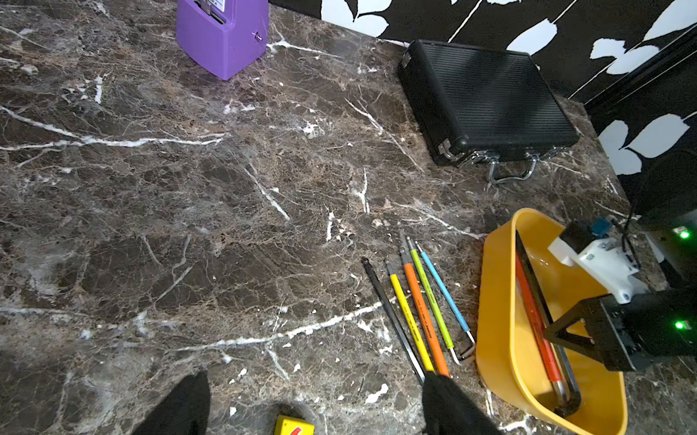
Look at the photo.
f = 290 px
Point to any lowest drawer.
Not visible
Estimate the camera's range to the point at [345, 367]. A rough figure will do. Write numbers in words.
Three hundred fourteen millimetres
Say the depth of the red hex key @ [536, 325]. A rough figure will do. Write numbers in words.
Four hundred twenty-three millimetres
Estimate the true distance between the point at [406, 259] and the yellow storage box @ [492, 312]. A rough figure will do. Write numbers in words.
One hundred sixteen millimetres
Find a black hex key and give the pixel.
[571, 389]
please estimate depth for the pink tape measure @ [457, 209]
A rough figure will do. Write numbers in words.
No pink tape measure in this image
